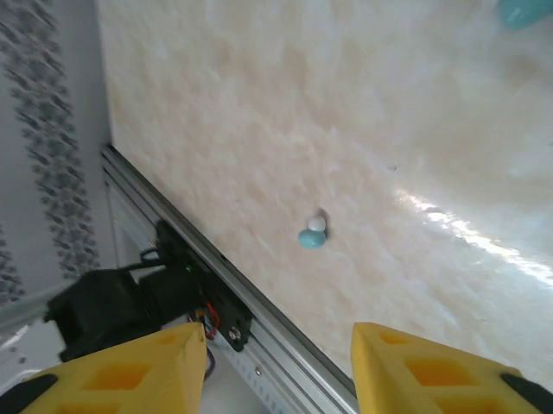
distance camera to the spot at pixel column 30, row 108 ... 49 cm
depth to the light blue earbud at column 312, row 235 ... 24 cm
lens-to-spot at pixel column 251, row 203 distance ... 30 cm
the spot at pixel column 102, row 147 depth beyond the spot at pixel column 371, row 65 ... 41 cm
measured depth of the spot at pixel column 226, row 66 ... 27 cm
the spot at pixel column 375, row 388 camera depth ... 7 cm
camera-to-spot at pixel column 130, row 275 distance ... 38 cm
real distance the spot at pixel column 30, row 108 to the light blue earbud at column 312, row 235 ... 49 cm
